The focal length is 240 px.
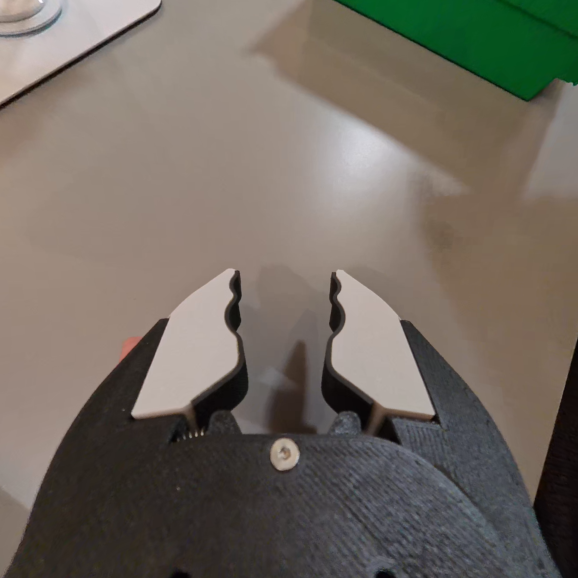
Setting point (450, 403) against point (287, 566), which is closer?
point (287, 566)

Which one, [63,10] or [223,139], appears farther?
[63,10]

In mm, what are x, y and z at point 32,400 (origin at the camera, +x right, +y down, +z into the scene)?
(-148, 64, 140)

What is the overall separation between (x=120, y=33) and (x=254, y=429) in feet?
1.195

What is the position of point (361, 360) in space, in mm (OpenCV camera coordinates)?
(22, 22, 75)

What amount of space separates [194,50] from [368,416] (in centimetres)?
33.1

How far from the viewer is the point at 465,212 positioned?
0.206m

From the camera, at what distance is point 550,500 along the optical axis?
0.156 meters

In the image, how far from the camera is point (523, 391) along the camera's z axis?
0.546 ft

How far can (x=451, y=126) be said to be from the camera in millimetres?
234

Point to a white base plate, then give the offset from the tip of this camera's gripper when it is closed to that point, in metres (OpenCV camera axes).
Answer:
[62, 40], offset (-0.199, -0.210, 0.071)

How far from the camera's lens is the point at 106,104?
20.4 cm

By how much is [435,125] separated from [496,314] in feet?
0.602

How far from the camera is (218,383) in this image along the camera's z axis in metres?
0.068

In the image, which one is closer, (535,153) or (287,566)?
(287,566)

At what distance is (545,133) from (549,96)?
0.057 metres

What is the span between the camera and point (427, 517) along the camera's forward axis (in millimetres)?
42

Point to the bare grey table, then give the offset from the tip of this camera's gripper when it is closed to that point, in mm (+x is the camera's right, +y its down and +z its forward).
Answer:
[187, 172], offset (-79, -84, 49)

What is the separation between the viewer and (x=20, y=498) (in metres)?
0.127
